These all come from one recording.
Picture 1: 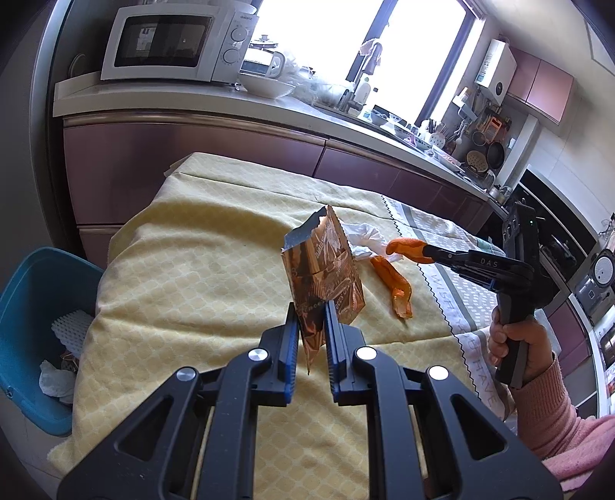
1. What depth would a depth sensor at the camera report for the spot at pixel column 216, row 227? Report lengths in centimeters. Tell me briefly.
About 23.3 centimeters from the camera.
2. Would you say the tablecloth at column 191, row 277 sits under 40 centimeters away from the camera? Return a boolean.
true
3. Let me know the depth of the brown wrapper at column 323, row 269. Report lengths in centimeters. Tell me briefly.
About 12.4 centimeters from the camera.
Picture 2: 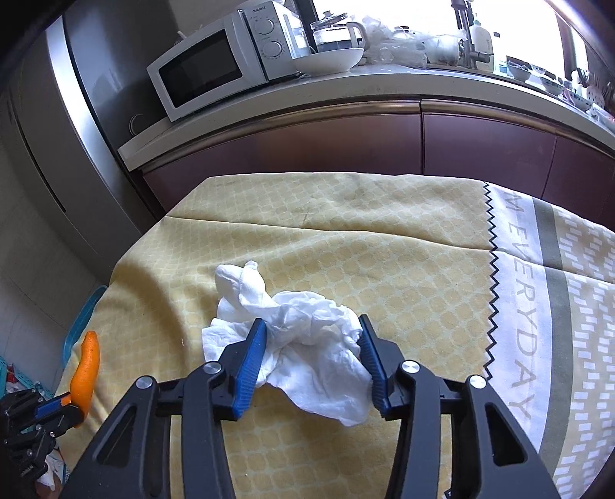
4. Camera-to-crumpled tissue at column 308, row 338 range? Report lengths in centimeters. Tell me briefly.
That's 11.2 centimeters.
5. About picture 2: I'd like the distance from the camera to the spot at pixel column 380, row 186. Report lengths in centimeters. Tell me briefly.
Roughly 19.3 centimeters from the viewpoint.
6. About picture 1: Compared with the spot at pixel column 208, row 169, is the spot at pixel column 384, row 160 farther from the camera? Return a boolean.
true
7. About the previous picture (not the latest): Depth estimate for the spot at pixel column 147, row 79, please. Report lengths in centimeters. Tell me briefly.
About 44.0 centimeters from the camera.
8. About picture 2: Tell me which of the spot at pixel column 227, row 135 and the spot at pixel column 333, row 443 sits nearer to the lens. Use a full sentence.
The spot at pixel column 333, row 443 is nearer the lens.
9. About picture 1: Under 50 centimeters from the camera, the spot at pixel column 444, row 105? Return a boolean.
false
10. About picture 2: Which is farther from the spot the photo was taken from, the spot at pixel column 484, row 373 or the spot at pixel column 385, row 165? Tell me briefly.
Looks like the spot at pixel column 385, row 165.
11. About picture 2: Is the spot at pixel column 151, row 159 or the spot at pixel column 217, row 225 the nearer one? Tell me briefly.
Looks like the spot at pixel column 217, row 225.
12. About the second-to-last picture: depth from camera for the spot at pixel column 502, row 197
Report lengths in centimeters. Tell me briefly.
It's about 145.9 centimeters away.
